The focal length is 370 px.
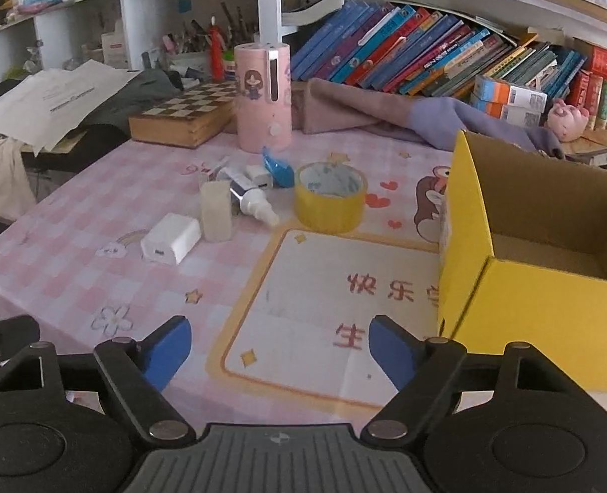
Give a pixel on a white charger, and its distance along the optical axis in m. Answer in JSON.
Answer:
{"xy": [170, 245], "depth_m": 0.342}

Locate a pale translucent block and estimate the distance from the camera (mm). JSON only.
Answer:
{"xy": [216, 211], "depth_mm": 367}

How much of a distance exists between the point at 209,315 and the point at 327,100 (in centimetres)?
46.7

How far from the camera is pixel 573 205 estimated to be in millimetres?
352

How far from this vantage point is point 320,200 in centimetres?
38.6

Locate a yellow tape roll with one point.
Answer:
(329, 196)

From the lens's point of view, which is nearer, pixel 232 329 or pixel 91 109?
pixel 232 329

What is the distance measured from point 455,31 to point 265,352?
2.236ft

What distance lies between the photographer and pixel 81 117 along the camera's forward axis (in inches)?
22.70

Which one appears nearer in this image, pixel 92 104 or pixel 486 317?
pixel 486 317

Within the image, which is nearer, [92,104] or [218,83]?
[92,104]

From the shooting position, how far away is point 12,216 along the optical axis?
66.3 centimetres

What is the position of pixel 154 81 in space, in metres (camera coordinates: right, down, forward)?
(-0.304, -0.340, 0.668)

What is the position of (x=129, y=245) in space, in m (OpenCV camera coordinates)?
(-0.191, -0.001, 0.378)

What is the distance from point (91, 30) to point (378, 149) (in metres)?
1.132

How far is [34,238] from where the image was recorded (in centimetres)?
38.0

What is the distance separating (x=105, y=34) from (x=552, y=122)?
1.121 m

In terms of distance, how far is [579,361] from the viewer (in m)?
0.221

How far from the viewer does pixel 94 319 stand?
0.966ft

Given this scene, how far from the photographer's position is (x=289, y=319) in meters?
0.310

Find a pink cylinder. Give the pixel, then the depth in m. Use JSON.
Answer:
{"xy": [263, 96], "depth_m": 0.500}

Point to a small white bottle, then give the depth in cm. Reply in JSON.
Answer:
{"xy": [252, 200], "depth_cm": 40.6}

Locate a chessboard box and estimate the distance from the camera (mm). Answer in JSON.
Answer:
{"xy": [177, 115], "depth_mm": 563}
